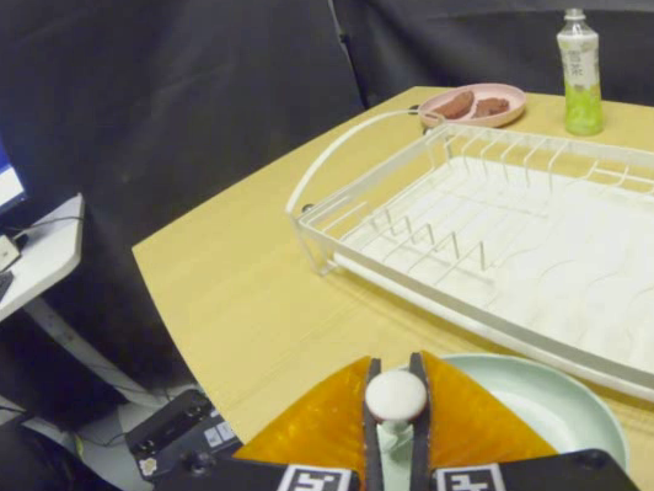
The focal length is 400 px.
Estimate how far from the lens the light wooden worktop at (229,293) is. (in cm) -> 41.7 cm.
